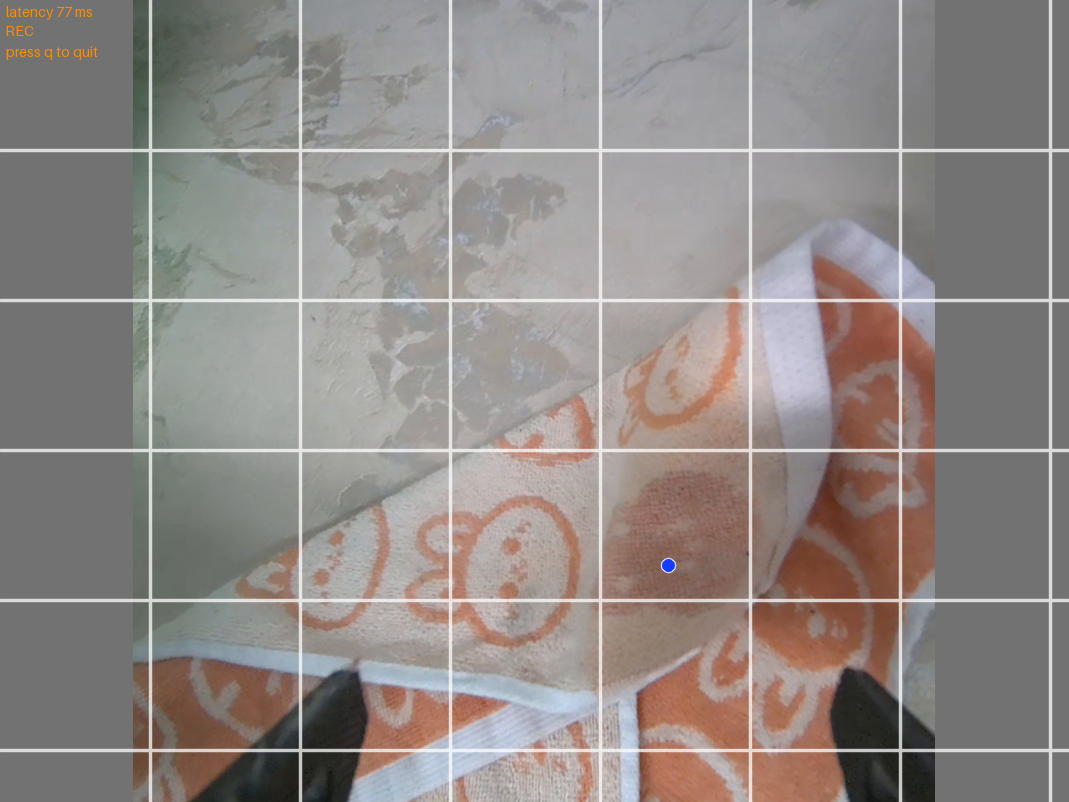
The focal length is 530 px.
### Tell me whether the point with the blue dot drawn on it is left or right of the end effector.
Right.

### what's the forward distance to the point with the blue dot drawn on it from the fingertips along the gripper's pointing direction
8.6 centimetres.

